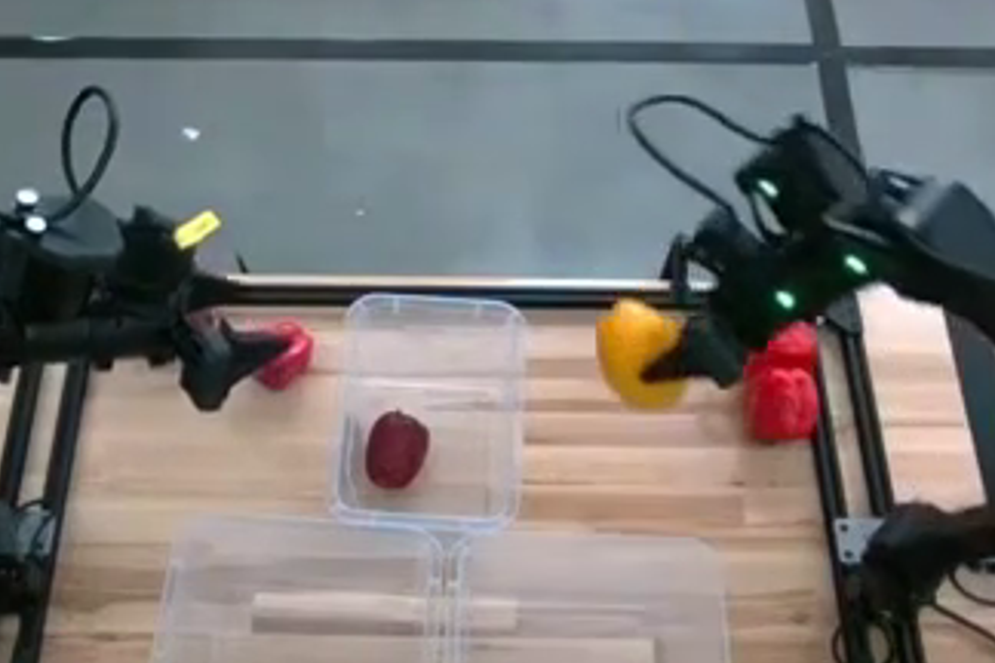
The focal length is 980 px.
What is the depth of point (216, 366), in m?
0.697
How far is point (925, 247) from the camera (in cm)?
64.1
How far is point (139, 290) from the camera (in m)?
0.708
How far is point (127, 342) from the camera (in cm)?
72.3
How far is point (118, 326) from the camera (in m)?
0.713
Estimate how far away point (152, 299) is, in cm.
71.4
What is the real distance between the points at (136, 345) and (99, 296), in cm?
4.4
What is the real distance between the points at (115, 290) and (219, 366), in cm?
10.3
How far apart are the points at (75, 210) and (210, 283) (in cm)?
18.1
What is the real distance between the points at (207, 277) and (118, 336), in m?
0.122
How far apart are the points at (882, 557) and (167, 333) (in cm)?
67.7
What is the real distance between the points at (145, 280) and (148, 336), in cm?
4.6
